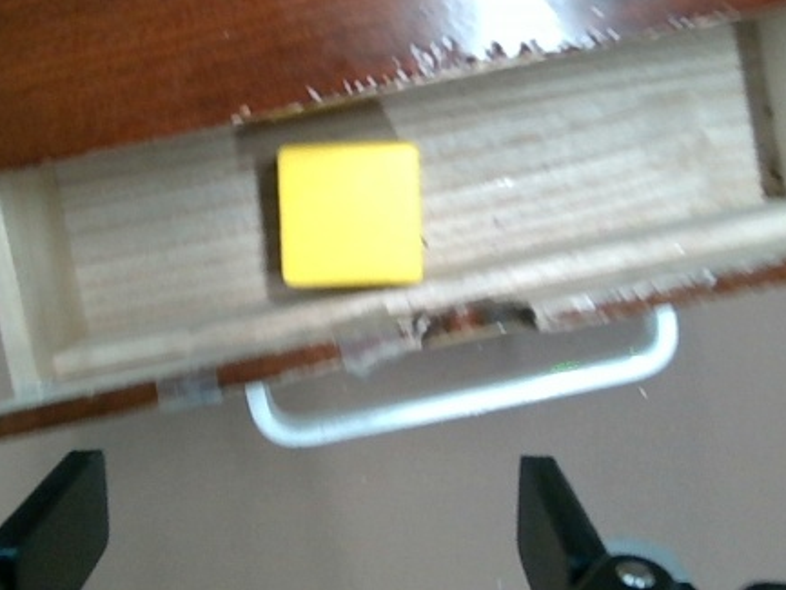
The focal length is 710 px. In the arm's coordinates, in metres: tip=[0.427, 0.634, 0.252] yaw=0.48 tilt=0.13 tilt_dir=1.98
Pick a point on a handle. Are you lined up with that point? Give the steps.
Handle: pixel (291, 431)
Going straight down, the gripper lands at: (327, 417)
Error right in the picture: about -0.016 m
Error up in the picture: about -0.020 m
Picture right, in the arm's axes = (cos(yaw), sin(yaw)) = (cos(0.48), sin(0.48)) = (0.887, 0.462)
Picture up, in the arm's axes = (-sin(yaw), cos(yaw)) = (-0.462, 0.887)
Move = error right * picture right + error up * picture up = -0.016 * (0.887, 0.462) + (-0.020) * (-0.462, 0.887) = (-0.005, -0.025) m
New position = tip + move = (0.427, 0.634) + (-0.005, -0.025) = (0.422, 0.609) m
Distance to move = sqrt((-0.005)^2 + (-0.025)^2) = 0.025 m
Lined up (within 0.02 m)? 0.025 >= 0.02, so no
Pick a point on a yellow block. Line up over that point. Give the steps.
Yellow block: pixel (351, 195)
Going straight down, the gripper lands at: (327, 417)
Error right in the picture: about 0.008 m
Error up in the picture: about 0.068 m
Picture right, in the arm's axes = (cos(yaw), sin(yaw)) = (cos(0.48), sin(0.48)) = (0.887, 0.462)
Picture up, in the arm's axes = (-sin(yaw), cos(yaw)) = (-0.462, 0.887)
Move = error right * picture right + error up * picture up = 0.008 * (0.887, 0.462) + 0.068 * (-0.462, 0.887) = (-0.024, 0.064) m
New position = tip + move = (0.427, 0.634) + (-0.024, 0.064) = (0.403, 0.698) m
Distance to move = sqrt((-0.024)^2 + 0.064^2) = 0.068 m
Lined up already (within 0.02 m)? 0.068 >= 0.02, so no
